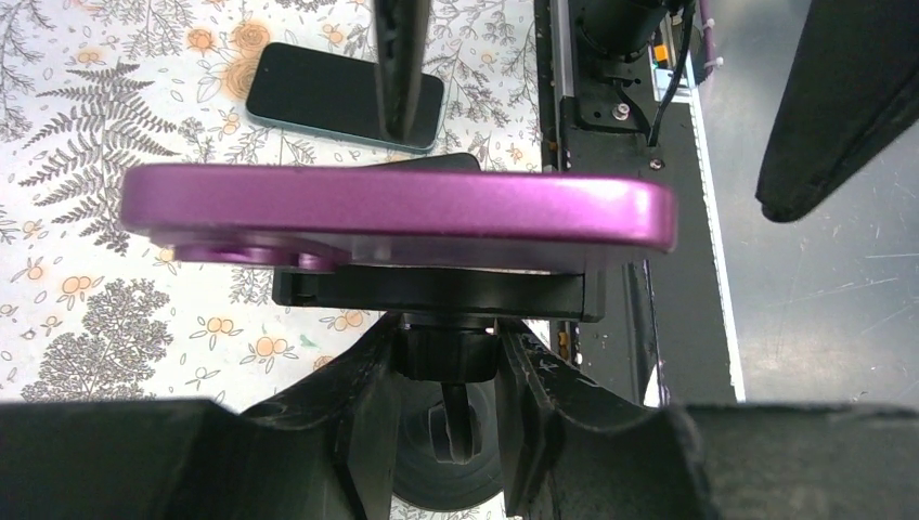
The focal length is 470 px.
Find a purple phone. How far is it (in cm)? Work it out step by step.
Pixel: (314, 219)
Edges: (121, 214), (675, 226)
Apparent size = √((675 - 121)² + (226 - 214)²) = 554 px
True size ≈ 6.4 cm
Depth = focal length × true size / apparent size = 470 × 6.4 / 554 = 5.4 cm
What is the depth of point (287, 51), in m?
0.368
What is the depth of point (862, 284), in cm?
38.7
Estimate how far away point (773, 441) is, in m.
0.032
